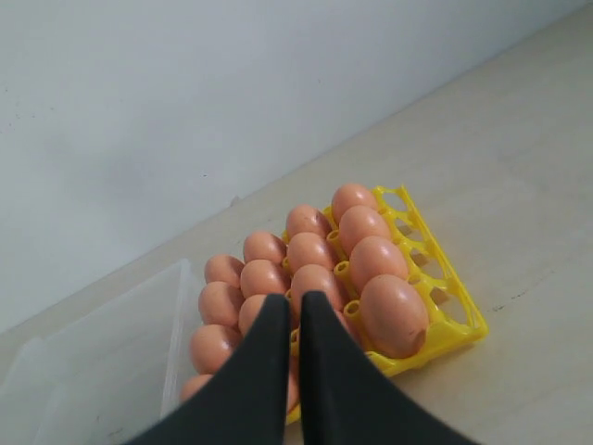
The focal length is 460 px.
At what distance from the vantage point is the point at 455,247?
39.6 centimetres

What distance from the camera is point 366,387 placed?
7.6 cm

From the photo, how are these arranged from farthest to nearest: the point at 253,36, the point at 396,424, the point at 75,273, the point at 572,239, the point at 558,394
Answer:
the point at 75,273 → the point at 253,36 → the point at 572,239 → the point at 558,394 → the point at 396,424

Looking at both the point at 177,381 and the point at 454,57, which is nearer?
the point at 177,381

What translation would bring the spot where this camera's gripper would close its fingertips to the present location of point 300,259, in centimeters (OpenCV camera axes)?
(0.5, 1.3, 25.2)

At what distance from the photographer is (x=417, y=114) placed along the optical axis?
0.637 meters

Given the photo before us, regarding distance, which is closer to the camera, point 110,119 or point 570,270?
point 570,270

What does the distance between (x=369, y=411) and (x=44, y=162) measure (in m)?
0.705

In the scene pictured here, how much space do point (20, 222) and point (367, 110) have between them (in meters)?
0.552

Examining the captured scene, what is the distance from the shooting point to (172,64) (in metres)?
0.604

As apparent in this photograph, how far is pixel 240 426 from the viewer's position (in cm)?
6.3

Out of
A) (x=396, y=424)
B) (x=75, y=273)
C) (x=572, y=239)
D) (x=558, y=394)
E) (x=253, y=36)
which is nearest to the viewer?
(x=396, y=424)

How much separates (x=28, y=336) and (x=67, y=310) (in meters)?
0.075

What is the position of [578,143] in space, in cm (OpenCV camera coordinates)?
(25.6, -5.5, 41.6)

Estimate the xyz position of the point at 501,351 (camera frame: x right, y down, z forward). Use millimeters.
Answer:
(134, 96, 299)

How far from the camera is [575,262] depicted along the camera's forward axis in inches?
12.66

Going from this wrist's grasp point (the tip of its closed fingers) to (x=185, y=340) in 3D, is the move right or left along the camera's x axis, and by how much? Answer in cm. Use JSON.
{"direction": "left", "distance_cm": 9.8}

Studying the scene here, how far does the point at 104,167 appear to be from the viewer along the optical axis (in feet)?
2.212

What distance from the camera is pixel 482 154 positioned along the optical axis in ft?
1.583

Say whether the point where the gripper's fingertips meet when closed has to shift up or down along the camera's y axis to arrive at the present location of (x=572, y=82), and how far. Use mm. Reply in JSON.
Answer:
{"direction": "up", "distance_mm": 163}

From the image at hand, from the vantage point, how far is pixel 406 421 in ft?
0.216

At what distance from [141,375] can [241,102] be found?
36.8 centimetres

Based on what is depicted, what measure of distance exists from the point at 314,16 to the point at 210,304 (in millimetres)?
394

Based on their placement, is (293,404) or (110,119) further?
(110,119)

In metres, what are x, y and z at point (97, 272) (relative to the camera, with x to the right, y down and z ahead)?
(-0.330, 0.114, 0.769)

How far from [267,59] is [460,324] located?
1.443 feet

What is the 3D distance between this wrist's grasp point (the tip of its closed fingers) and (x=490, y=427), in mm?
210
